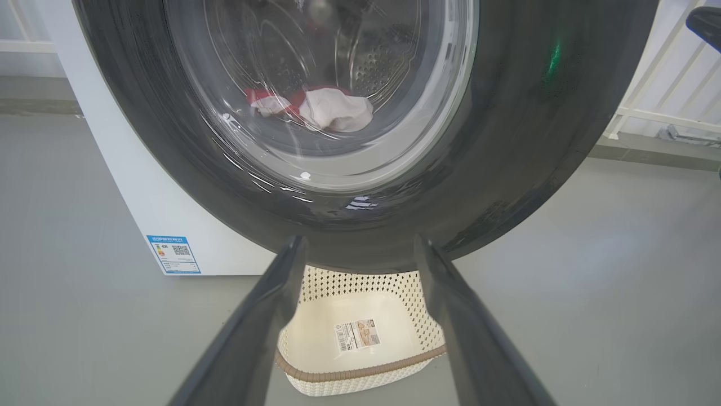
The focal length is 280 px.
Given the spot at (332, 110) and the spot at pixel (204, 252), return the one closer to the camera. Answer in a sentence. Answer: It's the spot at (332, 110).
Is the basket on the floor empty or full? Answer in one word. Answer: Empty
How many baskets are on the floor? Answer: One basket
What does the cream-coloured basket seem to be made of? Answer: Plastic
